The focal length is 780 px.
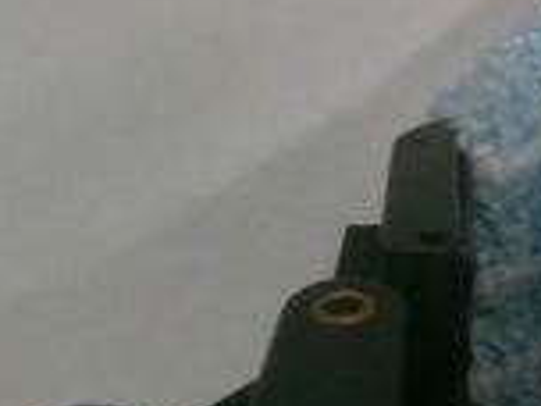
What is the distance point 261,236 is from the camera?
4.44 inches

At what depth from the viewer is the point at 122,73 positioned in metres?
0.122

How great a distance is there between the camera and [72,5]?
0.414ft

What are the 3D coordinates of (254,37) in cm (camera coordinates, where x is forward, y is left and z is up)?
(12.4, 0.2, 2.6)

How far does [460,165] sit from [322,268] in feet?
0.094

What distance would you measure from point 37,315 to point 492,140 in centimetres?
6.3

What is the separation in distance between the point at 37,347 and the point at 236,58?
49 mm

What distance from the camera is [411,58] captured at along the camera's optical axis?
12.3 cm

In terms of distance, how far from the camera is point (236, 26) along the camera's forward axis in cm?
12.5

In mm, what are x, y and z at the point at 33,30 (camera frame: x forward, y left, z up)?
(124, 35, 26)

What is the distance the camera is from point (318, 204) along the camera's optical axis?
0.114m

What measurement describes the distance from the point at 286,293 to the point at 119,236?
24 mm

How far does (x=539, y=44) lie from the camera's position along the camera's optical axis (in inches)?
3.82

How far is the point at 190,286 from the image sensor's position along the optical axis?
0.110 meters

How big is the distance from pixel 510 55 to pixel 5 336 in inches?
2.94

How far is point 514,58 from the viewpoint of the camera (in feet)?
0.319

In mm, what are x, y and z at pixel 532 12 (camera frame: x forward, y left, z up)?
(126, -45, 33)

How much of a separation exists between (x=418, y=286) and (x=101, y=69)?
69 mm
